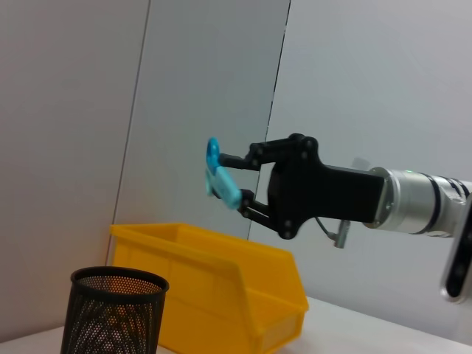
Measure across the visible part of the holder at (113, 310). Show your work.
True size ≈ 7.6 cm
Edge pixels: (67, 306), (160, 320)
Size in the image = sqrt((160 - 67)^2 + (320 - 306)^2) = 94 px
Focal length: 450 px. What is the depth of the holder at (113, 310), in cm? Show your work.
Depth = focal length * true size / size in the image = 450 * 7.6 / 94 = 36.4 cm
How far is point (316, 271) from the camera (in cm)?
87.2
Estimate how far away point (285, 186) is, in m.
0.362
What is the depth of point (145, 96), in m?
0.594
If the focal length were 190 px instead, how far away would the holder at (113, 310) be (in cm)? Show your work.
Depth = focal length * true size / size in the image = 190 * 7.6 / 94 = 15.4 cm
